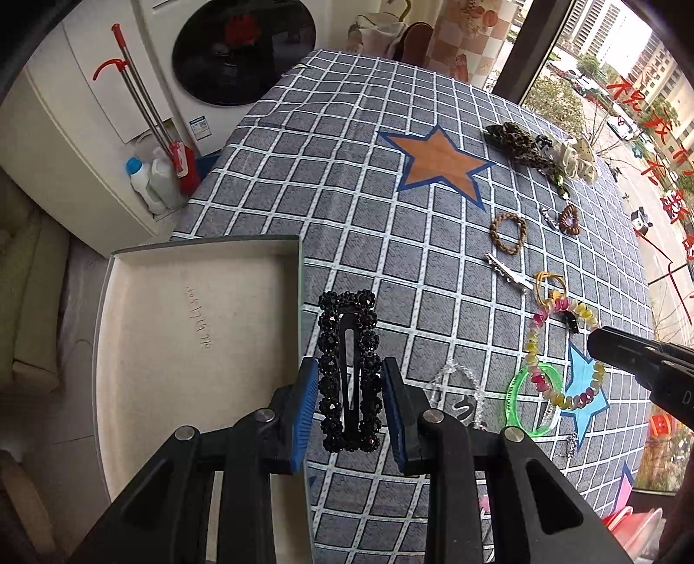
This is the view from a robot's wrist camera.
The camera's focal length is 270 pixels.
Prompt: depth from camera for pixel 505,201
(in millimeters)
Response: approx. 283 mm

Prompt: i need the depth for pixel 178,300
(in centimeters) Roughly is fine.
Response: approx. 22 cm

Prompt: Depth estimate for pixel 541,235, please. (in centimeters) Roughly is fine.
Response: approx. 28 cm

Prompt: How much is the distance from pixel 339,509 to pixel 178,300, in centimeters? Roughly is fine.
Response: approx. 24 cm

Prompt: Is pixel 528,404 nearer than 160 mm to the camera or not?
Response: no

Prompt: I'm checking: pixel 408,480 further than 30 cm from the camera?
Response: no

